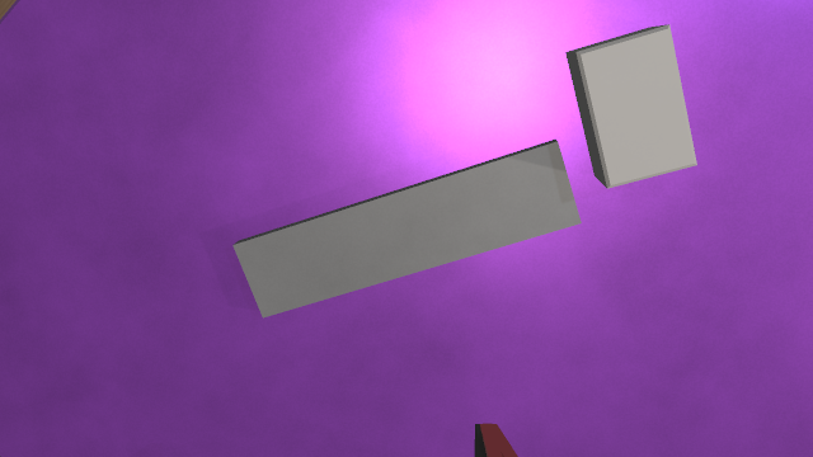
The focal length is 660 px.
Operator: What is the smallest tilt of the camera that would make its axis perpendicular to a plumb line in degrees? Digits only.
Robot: 74
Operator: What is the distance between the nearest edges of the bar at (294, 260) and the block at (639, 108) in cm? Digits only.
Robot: 0.9
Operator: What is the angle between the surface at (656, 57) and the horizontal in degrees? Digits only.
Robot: 0
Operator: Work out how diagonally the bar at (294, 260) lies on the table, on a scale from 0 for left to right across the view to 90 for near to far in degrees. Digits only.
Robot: 19
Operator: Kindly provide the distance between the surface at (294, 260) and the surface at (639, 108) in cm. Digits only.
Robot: 13.4
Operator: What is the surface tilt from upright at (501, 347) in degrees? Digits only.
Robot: 90
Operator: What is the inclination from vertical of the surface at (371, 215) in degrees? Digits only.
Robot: 90
